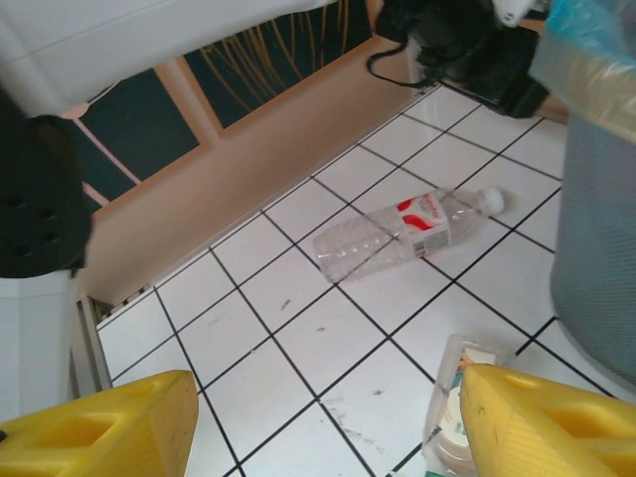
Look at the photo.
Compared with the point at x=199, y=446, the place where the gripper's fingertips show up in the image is higher.
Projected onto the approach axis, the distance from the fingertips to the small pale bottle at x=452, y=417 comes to 0.144 metres.
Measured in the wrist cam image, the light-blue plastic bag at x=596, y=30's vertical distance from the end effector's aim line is 0.080 metres up.
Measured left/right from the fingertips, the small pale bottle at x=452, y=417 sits 0.103 metres to the right.
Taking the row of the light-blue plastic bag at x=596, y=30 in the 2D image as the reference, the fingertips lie below it.
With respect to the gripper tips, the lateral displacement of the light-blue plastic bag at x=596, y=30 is 0.134 metres to the right.
